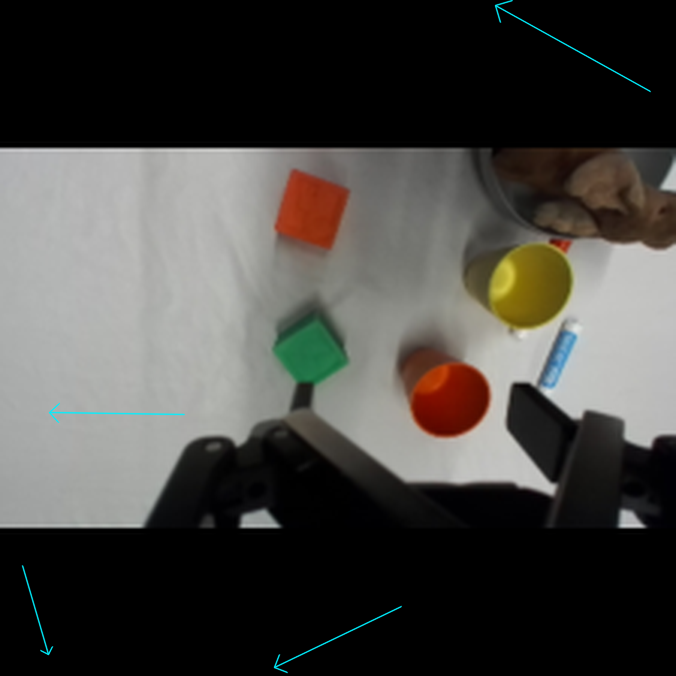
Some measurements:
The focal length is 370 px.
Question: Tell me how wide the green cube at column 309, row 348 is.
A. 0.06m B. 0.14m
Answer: A

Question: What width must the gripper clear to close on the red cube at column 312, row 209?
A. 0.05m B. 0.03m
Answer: A

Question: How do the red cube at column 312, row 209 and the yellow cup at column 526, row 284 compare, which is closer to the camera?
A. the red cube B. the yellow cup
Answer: A

